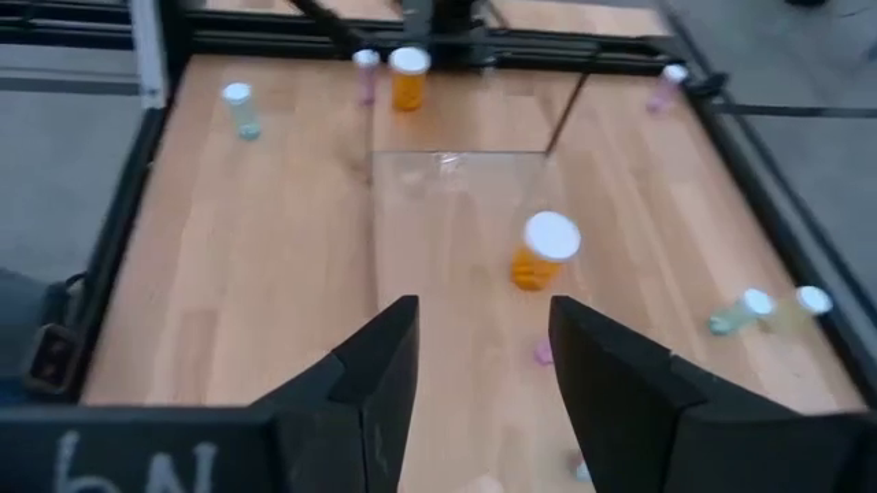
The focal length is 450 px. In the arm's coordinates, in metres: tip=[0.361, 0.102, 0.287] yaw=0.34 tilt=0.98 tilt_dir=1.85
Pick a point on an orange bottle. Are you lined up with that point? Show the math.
Orange bottle: at (552, 237)
Spot straight below the gripper: (416, 474)
Gap right in the image ≈ 0.101 m
Gap up in the image ≈ 0.167 m
Image right, in the arm's axes = (cos(yaw), sin(yaw)) = (cos(0.34), sin(0.34)) = (0.943, 0.333)
Image up, in the arm's axes = (-sin(yaw), cos(yaw)) = (-0.333, 0.943)
Move = gap right * image right + gap up * image up = 0.101 * (0.943, 0.333) + 0.167 * (-0.333, 0.943) = (0.040, 0.191) m
Target = tip + move = (0.361, 0.102) + (0.040, 0.191) = (0.401, 0.293) m
Distance to move = sqrt(0.040^2 + 0.191^2) = 0.195 m
Lined up (within 0.02 m)? 0.195 >= 0.02, so no
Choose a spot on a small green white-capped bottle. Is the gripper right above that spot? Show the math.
Small green white-capped bottle: at (754, 307)
Spot straight below the gripper: (416, 474)
Gap right in the image ≈ 0.311 m
Gap up in the image ≈ 0.145 m
Image right, in the arm's axes = (cos(yaw), sin(yaw)) = (cos(0.34), sin(0.34)) = (0.943, 0.333)
Image up, in the arm's axes = (-sin(yaw), cos(yaw)) = (-0.333, 0.943)
Move = gap right * image right + gap up * image up = 0.311 * (0.943, 0.333) + 0.145 * (-0.333, 0.943) = (0.245, 0.240) m
Target = tip + move = (0.361, 0.102) + (0.245, 0.240) = (0.606, 0.342) m
Distance to move = sqrt(0.245^2 + 0.240^2) = 0.343 m
Lined up (within 0.02 m)? 0.343 >= 0.02, so no
